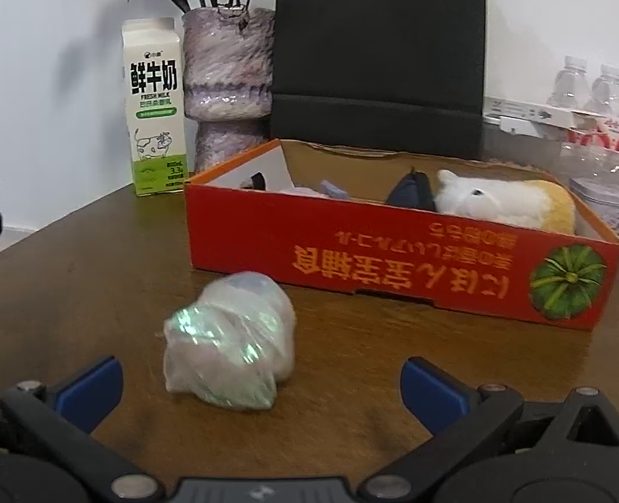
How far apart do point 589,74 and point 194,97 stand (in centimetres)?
56.9

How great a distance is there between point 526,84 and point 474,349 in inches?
18.16

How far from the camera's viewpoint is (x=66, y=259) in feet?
1.165

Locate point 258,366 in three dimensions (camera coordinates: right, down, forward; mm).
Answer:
(-22, 51, 185)

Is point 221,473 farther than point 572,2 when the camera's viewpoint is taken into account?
No

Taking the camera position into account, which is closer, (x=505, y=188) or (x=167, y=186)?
(x=505, y=188)

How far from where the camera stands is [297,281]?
323 millimetres

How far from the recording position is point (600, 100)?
493mm

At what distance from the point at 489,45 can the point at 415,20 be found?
6.45 inches

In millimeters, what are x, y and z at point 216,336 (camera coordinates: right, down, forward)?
(-39, 36, 179)

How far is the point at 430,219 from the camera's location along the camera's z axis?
0.908 feet

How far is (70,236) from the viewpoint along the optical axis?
0.405 metres

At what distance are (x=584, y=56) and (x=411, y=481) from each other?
26.42 inches

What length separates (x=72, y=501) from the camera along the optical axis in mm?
45

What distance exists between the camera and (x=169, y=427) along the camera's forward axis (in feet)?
0.622

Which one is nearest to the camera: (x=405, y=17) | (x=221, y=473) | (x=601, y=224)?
(x=221, y=473)

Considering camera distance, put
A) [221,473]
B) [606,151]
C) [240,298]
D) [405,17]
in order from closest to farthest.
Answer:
[221,473] < [240,298] < [405,17] < [606,151]

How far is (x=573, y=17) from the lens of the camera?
1.566 ft

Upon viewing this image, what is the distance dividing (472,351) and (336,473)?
5.14 inches

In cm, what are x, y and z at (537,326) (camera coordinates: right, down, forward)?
(17.0, 5.4, 28.5)

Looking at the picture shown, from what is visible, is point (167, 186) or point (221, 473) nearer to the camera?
point (221, 473)

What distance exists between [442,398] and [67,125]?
32.67 inches

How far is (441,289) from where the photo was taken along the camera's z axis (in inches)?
11.67
